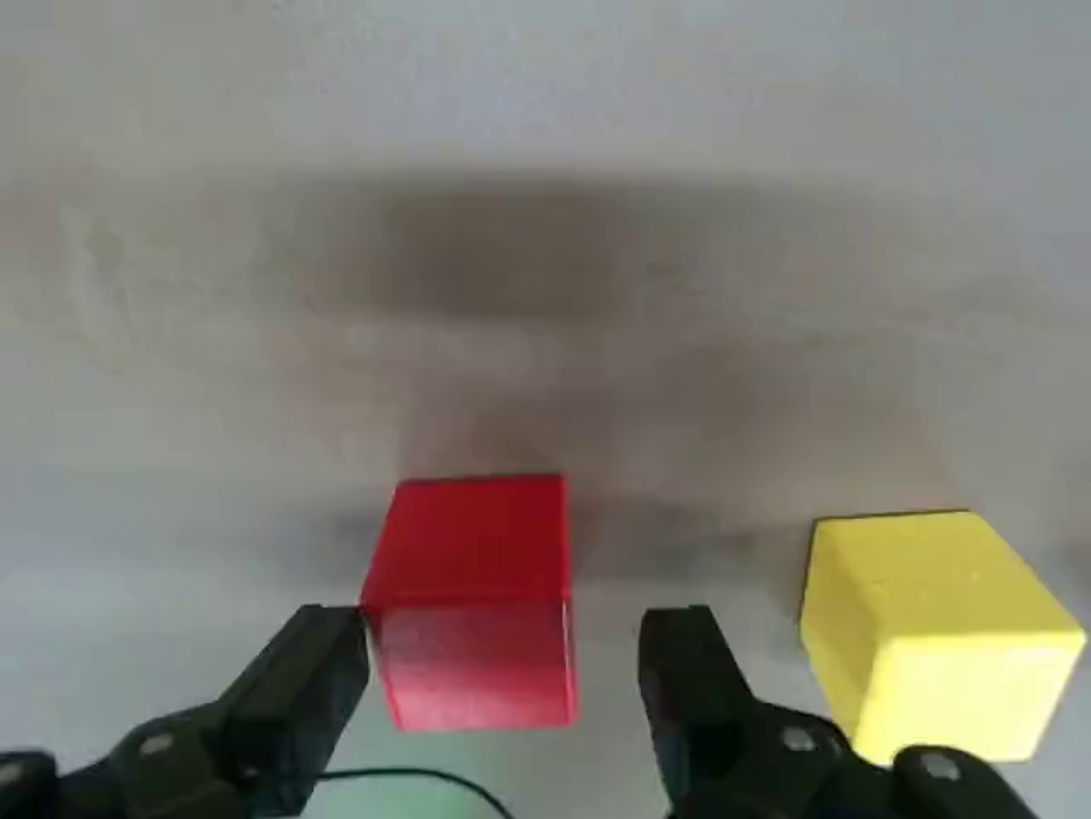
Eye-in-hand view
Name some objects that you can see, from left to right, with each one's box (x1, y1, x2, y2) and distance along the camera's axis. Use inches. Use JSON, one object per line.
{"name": "red cube", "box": [361, 476, 578, 730], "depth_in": 5.8}
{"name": "yellow cube", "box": [801, 512, 1086, 764], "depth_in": 6.2}

